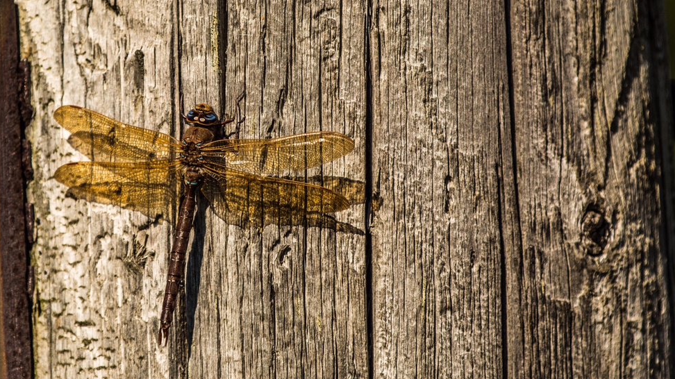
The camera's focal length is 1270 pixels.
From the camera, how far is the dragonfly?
36.3 centimetres

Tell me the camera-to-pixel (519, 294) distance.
36.6 centimetres

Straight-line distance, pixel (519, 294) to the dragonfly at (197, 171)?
9.9 centimetres

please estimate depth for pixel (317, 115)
36.3 centimetres

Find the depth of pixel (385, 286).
36.3 centimetres

